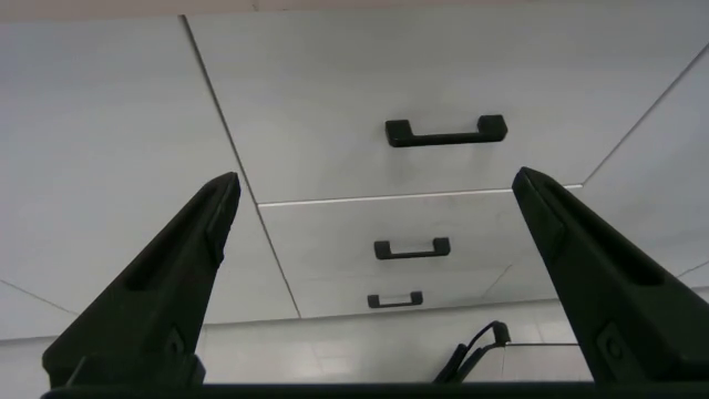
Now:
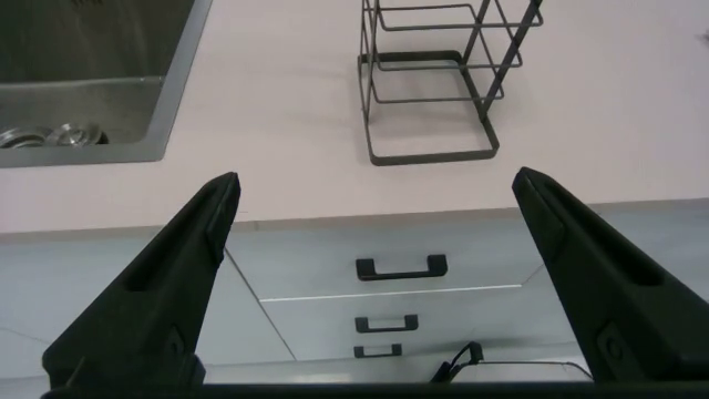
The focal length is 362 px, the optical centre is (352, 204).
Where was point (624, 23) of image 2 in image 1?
out of view
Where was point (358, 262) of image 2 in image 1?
[389, 126]
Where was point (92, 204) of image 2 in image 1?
out of view
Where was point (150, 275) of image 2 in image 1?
on the gripper
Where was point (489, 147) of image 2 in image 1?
out of view
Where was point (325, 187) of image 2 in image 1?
out of view
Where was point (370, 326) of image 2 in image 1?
[390, 259]
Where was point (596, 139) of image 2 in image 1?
out of view
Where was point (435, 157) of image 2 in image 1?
out of view
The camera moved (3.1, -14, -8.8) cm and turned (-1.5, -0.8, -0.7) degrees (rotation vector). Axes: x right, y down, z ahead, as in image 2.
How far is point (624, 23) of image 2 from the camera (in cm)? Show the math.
Same point in image 1: out of view, so can't triangulate
Estimated depth ≈ 48.6 cm
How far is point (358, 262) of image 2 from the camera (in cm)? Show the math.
Same point in image 1: (389, 126)
Lens distortion: small
With the camera's turn undone = (389, 126) rotated by (1.5, 0.8, 0.7) degrees = (395, 116)
Parallax in y = 116 - 262 = -146 px
Pixels from centre = 116 - 204 = -88 px
Depth = (focal length · move down - pixels from centre · move ahead) / parallax = (362 · (-14) - (-88) · (-8.8)) / (-146) = (-5068 - 774.4) / (-146) = -5842.4 / (-146) = 40.0 cm
